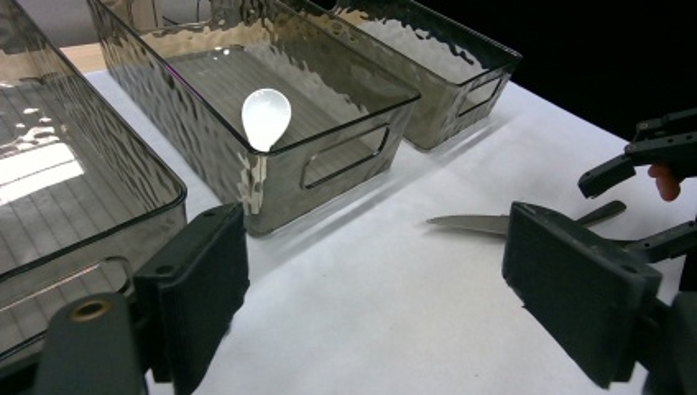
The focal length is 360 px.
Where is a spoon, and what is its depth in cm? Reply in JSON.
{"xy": [267, 104], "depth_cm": 31.9}
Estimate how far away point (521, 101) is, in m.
0.495
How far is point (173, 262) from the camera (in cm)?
6.7
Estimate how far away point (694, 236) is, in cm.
23.2
